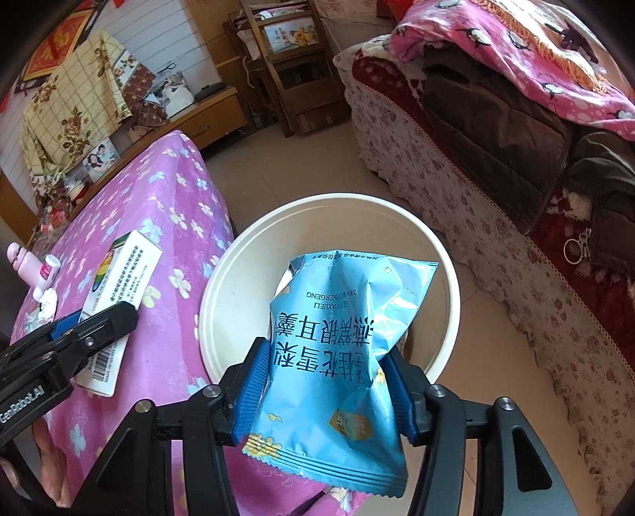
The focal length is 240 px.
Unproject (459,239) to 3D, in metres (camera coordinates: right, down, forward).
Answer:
(0.334, -0.102, 0.514)

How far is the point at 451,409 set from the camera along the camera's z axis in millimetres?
61

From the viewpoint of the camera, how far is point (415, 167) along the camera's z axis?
0.522 meters

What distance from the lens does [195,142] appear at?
1.103 metres

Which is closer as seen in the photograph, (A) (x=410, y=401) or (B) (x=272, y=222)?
(A) (x=410, y=401)

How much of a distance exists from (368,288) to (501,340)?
1.833 ft

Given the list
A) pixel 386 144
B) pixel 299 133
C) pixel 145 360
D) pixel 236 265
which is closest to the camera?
pixel 145 360

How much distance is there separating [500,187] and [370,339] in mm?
327

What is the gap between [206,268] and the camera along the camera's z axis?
340mm

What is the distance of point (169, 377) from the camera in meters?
0.150

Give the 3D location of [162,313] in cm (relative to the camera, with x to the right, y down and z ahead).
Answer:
(-14.0, 2.8, 18.4)

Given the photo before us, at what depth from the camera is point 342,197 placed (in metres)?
0.276

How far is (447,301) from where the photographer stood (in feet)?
0.638

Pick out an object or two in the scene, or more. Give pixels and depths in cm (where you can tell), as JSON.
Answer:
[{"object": "small pink bottle", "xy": [24, 261]}, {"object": "blue snack packet", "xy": [341, 349], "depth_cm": 9.8}, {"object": "white bin", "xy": [222, 301], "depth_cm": 27.4}, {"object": "small tube", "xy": [47, 273]}]

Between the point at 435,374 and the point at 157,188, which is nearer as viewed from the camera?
the point at 435,374

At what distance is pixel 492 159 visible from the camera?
245mm

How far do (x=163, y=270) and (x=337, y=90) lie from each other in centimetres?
131.3

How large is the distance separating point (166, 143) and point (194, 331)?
51.5 cm
